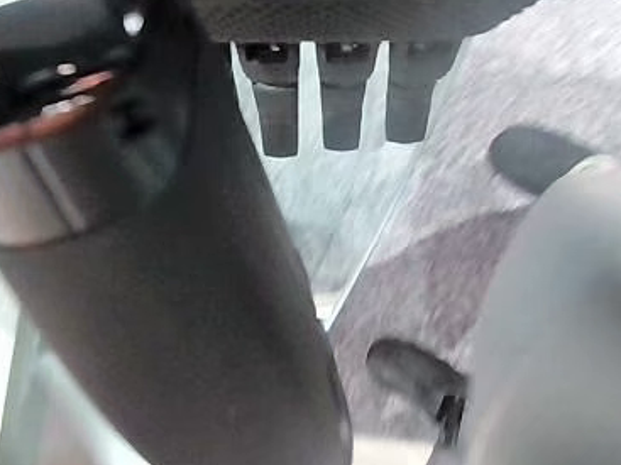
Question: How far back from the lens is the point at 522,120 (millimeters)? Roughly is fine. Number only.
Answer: 580

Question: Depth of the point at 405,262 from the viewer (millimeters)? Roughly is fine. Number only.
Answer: 644

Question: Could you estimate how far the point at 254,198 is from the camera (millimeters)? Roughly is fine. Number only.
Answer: 70

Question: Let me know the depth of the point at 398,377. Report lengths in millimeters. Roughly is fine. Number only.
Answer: 650

